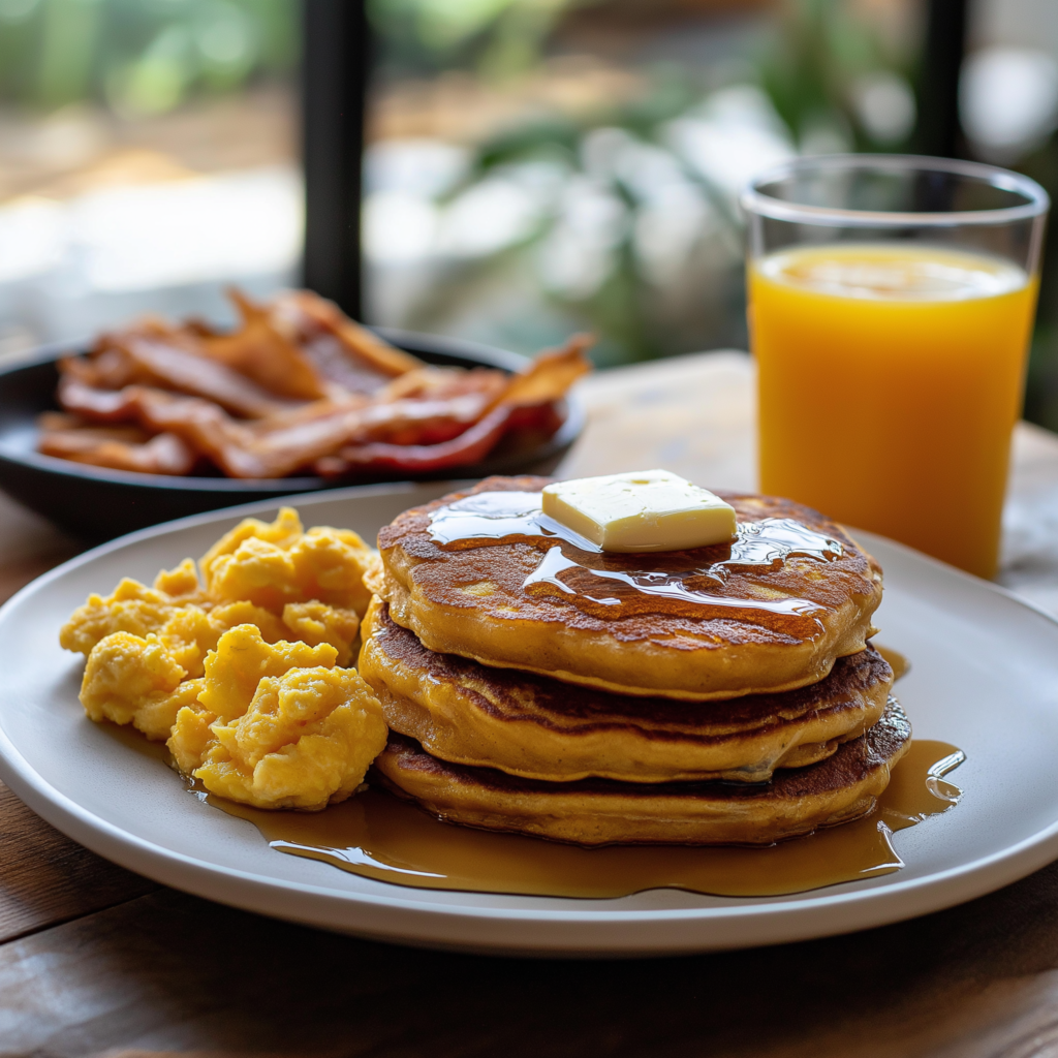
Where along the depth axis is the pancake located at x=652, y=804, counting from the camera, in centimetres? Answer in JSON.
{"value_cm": 37.3}
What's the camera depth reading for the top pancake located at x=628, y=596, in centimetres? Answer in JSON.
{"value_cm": 38.9}
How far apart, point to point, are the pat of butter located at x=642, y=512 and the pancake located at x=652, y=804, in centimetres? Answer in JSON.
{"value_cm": 6.8}
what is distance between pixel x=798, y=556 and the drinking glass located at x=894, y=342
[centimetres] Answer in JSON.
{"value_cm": 14.3}
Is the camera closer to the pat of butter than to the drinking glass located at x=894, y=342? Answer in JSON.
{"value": true}
